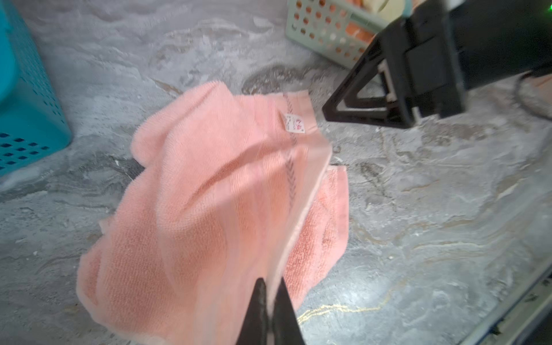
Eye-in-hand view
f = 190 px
How far away from the viewer does the point at (174,73) sit in centimetres? No need to be exact. Say it as you would aloud.

Twenty-seven centimetres.

Range to the point at (134,160) in centimetres? No need to be exact. Say it as you would aloud.

Twenty-three centimetres.

the depth at the point at (449,57) in centimetres? No need to be exact. Say it as you would aloud.

Eleven centimetres.

From where this photo was taken, how far away is the point at (429,133) in centimetres? No need to be exact. Say it as you would aloud.

Thirty centimetres.

